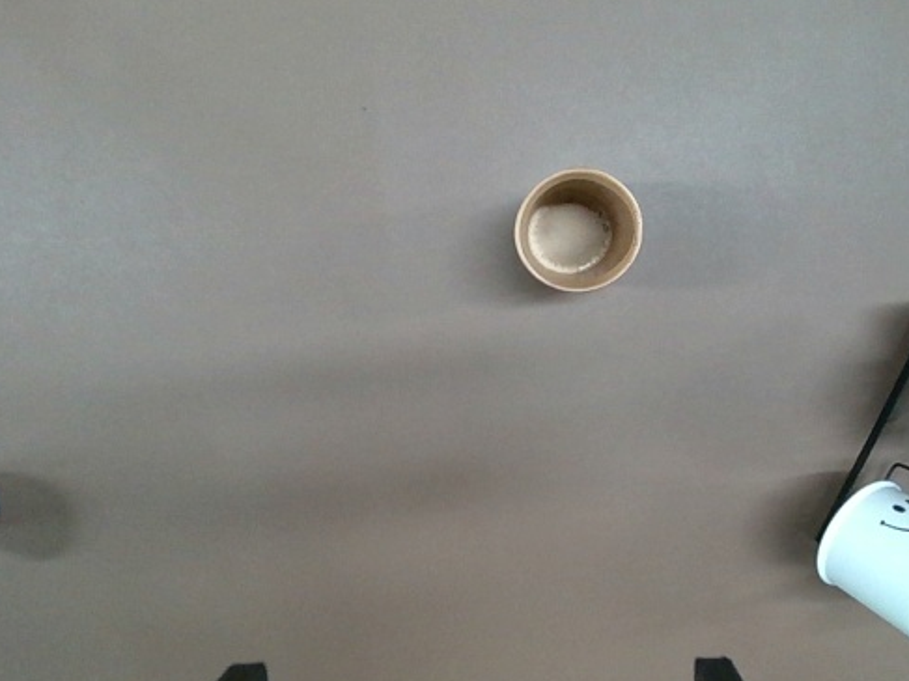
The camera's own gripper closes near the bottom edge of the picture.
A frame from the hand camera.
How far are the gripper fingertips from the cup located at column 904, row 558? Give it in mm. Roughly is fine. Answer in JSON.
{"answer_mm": 423}
